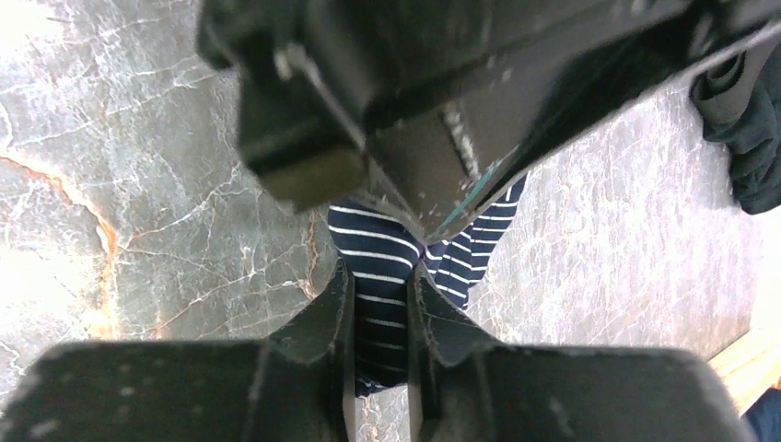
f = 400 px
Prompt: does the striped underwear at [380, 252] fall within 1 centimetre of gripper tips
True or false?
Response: False

